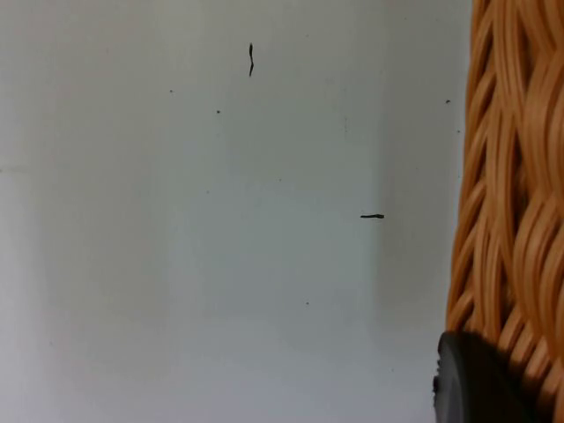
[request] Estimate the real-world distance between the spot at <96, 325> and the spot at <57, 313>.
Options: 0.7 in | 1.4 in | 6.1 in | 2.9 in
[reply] 0.7 in
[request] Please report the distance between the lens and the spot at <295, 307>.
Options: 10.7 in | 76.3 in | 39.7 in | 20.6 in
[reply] 10.7 in
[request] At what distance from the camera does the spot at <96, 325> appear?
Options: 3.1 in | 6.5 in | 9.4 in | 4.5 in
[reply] 9.4 in
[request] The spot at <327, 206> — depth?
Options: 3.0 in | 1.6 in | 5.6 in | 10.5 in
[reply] 10.5 in
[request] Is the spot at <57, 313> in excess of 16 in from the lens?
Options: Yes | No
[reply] No
